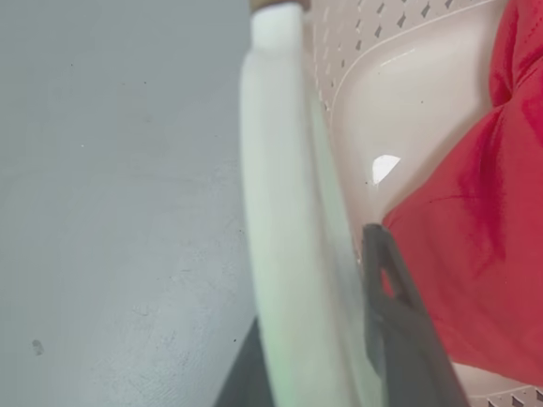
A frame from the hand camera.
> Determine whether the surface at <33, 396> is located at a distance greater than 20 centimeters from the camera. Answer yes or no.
Yes
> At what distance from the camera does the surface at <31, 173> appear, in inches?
17.8 inches from the camera.
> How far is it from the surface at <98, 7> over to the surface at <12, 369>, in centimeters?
Just about 33.9 centimeters.
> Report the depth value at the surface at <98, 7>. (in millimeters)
447 millimeters or so.
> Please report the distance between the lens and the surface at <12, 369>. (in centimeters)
Depth: 45.7 centimeters.
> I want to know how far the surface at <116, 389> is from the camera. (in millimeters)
It's about 448 millimeters away.
